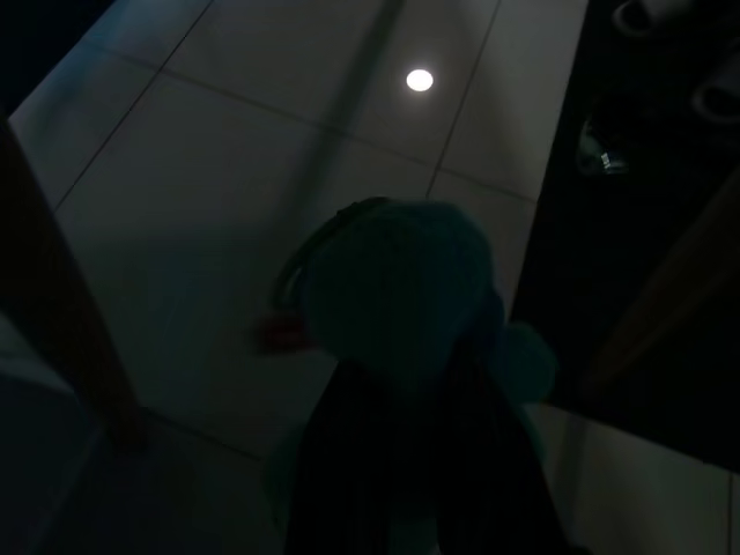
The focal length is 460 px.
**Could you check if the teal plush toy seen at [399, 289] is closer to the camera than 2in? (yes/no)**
no

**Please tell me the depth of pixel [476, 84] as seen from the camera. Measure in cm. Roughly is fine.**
94cm

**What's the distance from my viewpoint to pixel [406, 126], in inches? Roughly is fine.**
35in

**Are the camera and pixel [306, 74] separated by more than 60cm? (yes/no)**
yes

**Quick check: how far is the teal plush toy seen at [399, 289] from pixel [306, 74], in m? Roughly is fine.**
0.94m

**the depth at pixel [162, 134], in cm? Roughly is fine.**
85cm

